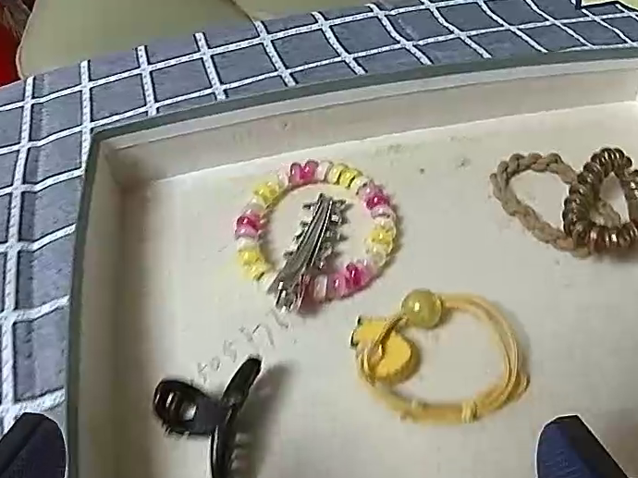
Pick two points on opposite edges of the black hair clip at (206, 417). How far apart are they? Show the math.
True size ≈ 2.6 cm
Opposite edges: (152, 405), (237, 424)
Size in pixels = sqrt((237 - 152)^2 + (424 - 405)^2) = 87 px
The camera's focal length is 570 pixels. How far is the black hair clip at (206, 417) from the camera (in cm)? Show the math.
Depth = focal length * true size / size in pixels = 570 * 2.6 / 87 = 17.0 cm
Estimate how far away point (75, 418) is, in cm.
14.9
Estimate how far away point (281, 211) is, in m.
0.23
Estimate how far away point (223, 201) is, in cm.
24.3
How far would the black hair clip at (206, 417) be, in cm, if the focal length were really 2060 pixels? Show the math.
Depth = focal length * true size / size in pixels = 2060 * 2.6 / 87 = 61.6 cm
